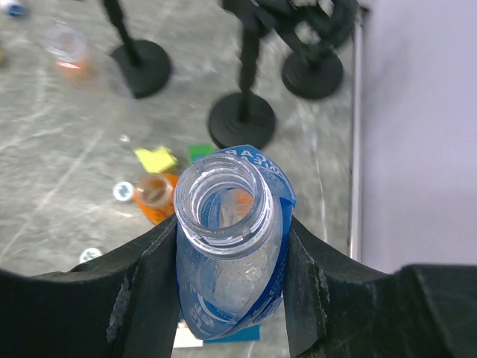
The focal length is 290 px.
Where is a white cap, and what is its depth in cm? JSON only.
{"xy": [123, 190], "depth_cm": 41.8}
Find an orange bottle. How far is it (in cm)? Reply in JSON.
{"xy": [154, 190], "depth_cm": 32.2}
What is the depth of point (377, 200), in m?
0.442
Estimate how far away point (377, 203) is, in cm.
44.0
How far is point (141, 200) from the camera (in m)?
0.325
